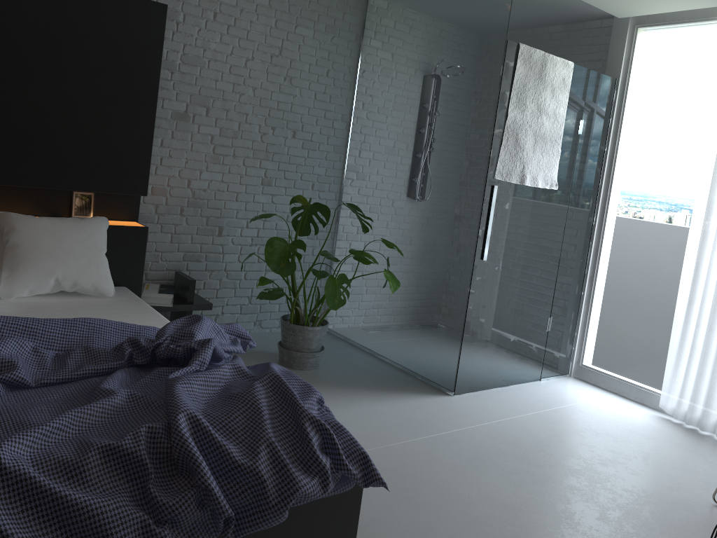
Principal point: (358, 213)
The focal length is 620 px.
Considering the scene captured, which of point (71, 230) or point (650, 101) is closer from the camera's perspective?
point (71, 230)

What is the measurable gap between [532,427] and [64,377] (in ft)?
8.03

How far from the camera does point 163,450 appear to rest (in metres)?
1.47

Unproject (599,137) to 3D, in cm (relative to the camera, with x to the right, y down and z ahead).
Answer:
(163, -52, 420)

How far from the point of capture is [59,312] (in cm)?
280

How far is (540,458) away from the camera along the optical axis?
2.98 m

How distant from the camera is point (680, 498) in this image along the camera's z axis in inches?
109

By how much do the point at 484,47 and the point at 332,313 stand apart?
224 centimetres

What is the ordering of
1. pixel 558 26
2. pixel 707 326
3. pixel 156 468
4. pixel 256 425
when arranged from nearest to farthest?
pixel 156 468 → pixel 256 425 → pixel 707 326 → pixel 558 26

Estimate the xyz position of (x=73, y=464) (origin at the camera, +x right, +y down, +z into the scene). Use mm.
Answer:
(-624, 548, 1355)

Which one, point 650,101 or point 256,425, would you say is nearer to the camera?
point 256,425

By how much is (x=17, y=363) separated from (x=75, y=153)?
1791mm

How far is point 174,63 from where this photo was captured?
12.5 feet

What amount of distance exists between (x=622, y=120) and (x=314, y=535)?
347 centimetres

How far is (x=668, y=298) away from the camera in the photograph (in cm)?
396

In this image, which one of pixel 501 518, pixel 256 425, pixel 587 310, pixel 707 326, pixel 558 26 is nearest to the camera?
pixel 256 425

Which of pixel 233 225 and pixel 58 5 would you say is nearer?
pixel 58 5

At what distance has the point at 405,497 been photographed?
246 cm

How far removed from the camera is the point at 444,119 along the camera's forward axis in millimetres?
3873

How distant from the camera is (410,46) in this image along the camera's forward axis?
4.17 metres

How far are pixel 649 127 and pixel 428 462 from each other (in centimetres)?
270

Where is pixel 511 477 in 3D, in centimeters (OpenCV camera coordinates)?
(68, 117, 275)

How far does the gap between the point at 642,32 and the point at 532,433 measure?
9.04ft
